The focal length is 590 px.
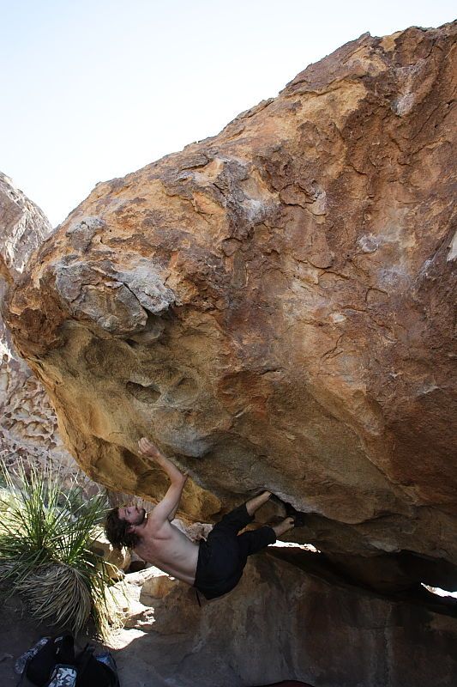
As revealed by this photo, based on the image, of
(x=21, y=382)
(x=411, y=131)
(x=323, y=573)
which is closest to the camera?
(x=411, y=131)

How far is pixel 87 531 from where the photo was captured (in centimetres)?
499

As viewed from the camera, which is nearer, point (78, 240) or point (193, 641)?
point (78, 240)

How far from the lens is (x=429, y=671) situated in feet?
12.6

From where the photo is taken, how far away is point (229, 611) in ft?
14.3

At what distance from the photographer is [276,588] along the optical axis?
439 cm

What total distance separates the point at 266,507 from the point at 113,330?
162cm

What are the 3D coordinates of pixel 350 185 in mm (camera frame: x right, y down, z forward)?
(595, -770, 2902)

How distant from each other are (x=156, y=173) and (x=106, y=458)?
1.92 meters

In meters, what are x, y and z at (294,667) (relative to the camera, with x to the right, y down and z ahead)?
(0.45, 2.19, 4.01)

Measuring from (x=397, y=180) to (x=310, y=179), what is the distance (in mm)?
413

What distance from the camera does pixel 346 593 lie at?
4.33 metres

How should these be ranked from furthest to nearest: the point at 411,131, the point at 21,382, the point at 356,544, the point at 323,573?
the point at 21,382, the point at 323,573, the point at 356,544, the point at 411,131

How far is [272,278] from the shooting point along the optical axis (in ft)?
9.48

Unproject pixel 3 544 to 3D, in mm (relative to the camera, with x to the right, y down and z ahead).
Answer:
(-1824, 1627, 4801)

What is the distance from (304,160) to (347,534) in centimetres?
230

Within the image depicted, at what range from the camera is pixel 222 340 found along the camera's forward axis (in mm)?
2824

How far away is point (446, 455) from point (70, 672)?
8.28 ft

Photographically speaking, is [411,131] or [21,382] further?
[21,382]

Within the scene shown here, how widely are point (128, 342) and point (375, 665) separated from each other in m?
2.81

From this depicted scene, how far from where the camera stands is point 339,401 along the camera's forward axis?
2.81 m

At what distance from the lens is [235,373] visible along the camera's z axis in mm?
2863

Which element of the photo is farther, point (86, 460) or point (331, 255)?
point (86, 460)
